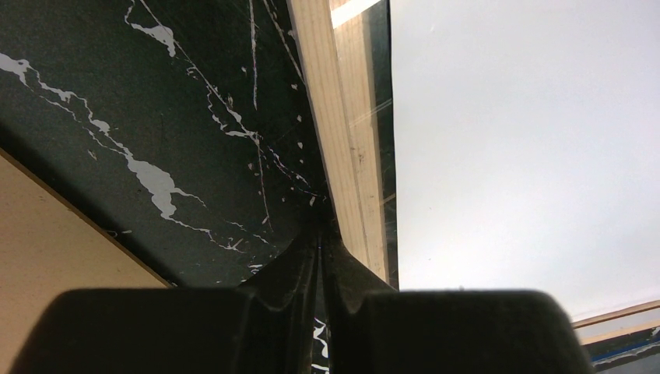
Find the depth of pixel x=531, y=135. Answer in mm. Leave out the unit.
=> 133
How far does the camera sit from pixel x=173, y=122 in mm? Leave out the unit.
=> 106
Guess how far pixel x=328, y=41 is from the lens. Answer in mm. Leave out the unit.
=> 93
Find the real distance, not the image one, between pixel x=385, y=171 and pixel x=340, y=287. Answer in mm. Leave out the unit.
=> 63
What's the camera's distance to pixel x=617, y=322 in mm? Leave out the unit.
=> 279
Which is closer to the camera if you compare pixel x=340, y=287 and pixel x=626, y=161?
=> pixel x=340, y=287
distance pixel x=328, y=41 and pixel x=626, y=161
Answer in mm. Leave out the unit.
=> 153
